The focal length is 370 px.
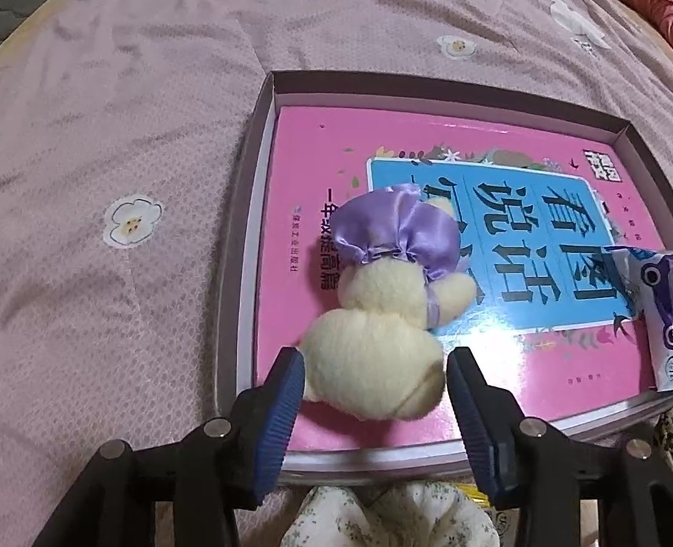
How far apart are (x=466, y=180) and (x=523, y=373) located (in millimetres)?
121

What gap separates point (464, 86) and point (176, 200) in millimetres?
203

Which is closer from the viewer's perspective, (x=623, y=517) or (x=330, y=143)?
(x=623, y=517)

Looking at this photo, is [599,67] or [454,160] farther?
[599,67]

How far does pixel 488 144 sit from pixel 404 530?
238 millimetres

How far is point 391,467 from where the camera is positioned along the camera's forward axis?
0.126 m

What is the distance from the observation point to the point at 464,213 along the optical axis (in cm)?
20.4

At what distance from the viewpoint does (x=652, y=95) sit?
0.297m

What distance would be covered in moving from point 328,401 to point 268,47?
10.65 inches

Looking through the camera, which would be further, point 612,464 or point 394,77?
point 394,77

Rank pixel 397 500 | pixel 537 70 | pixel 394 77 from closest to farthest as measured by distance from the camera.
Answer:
1. pixel 397 500
2. pixel 394 77
3. pixel 537 70

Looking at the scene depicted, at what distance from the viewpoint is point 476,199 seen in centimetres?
21.0

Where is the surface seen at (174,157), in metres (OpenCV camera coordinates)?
(-0.102, -0.070, 0.207)

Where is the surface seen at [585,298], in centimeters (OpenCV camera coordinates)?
(14.6, 1.6, 18.2)

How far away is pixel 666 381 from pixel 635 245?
0.358ft

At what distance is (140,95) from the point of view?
0.225m

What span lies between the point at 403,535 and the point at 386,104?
249 millimetres

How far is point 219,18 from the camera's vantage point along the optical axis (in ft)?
0.892

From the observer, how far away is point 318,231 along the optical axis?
0.635ft

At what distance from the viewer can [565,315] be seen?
6.98 inches

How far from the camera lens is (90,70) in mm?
234

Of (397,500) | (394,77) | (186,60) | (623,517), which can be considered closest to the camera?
(623,517)

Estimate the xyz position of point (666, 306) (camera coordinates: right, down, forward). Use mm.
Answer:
(194, 22, 155)
